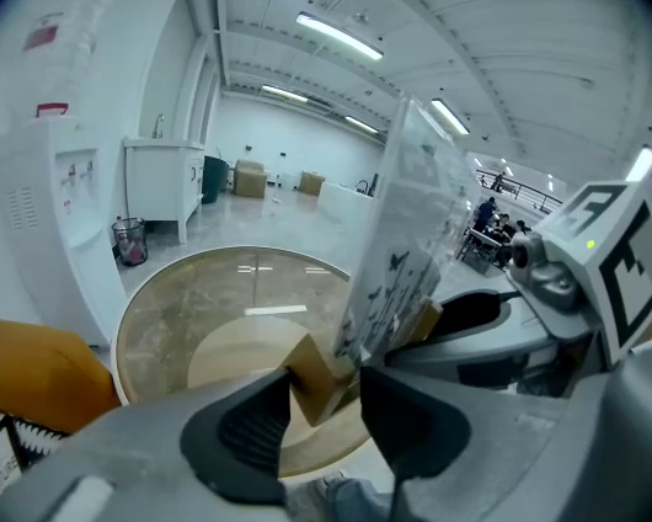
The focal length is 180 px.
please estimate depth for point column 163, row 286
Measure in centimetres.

About 36.1 cm from the camera.

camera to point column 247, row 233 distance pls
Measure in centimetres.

It's about 178.5 cm away.

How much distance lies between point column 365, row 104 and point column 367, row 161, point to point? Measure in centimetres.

They're about 207.6 cm apart.

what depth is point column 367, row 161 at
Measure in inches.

It's roughly 228.9 in from the lens.

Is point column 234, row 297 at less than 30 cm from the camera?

No.

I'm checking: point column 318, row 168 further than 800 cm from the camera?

No.

